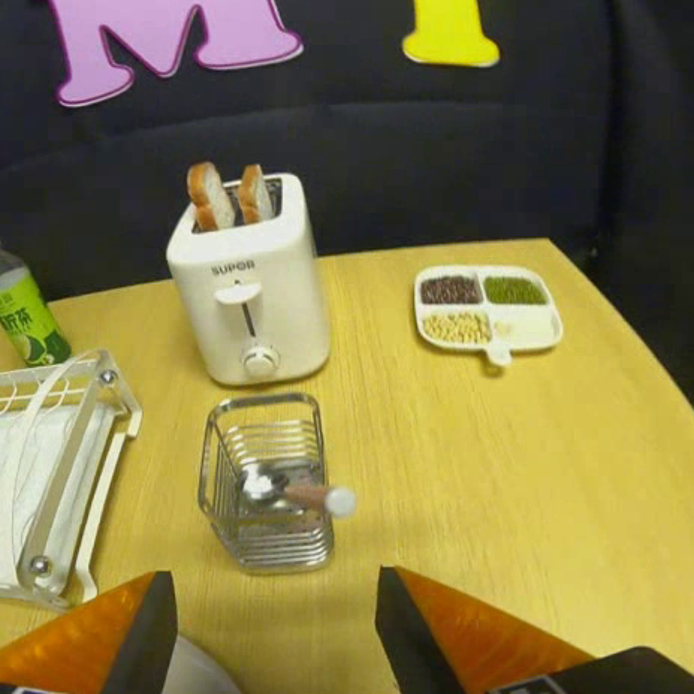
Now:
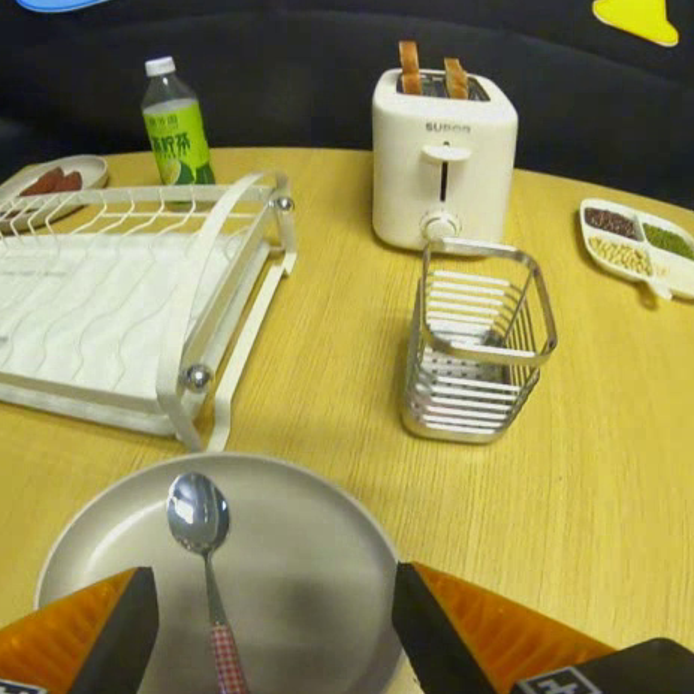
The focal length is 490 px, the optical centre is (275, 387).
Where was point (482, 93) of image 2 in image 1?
[279, 202]
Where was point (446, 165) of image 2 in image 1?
[243, 304]
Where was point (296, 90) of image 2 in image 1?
[132, 221]
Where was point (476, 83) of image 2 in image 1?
[279, 186]
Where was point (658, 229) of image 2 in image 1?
[503, 280]
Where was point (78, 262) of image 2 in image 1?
out of view
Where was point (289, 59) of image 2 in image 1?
[115, 193]
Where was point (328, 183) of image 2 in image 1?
[170, 324]
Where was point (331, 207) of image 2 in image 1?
[172, 351]
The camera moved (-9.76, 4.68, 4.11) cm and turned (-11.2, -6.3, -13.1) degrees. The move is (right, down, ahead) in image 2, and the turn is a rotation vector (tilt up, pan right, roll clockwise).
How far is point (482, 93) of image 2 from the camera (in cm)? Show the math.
Match in image 1: (279, 202)
Lens distortion: too large to triangulate
Depth by eye: about 36.5 cm
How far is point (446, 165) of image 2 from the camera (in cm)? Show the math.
Match in image 1: (243, 304)
Lens distortion: too large to triangulate
Depth by eye: about 34.6 cm
